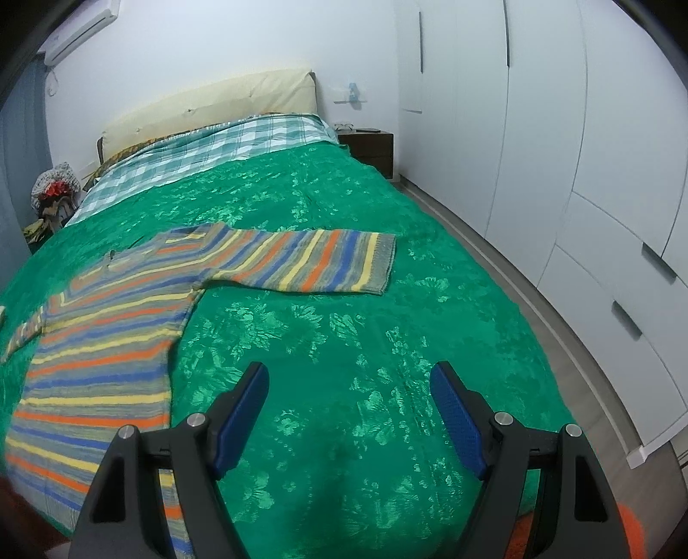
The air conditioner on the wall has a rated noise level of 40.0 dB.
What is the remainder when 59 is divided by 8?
3
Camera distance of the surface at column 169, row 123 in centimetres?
Around 118.6 centimeters
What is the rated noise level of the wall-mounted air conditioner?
40.0 dB
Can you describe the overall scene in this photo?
A striped knit top in grey, blue, orange and yellow lies spread out on a bed with a green patterned cover. Tall white cabinets line the right side, and a cream headboard and a dark nightstand are at the back. Two dark gripper fingers with blue pads reach in from the bottom.
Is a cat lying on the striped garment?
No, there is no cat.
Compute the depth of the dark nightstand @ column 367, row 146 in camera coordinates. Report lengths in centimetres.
Around 153.9 centimeters
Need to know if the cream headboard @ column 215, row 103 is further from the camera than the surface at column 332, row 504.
Yep
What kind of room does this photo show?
A bedroom
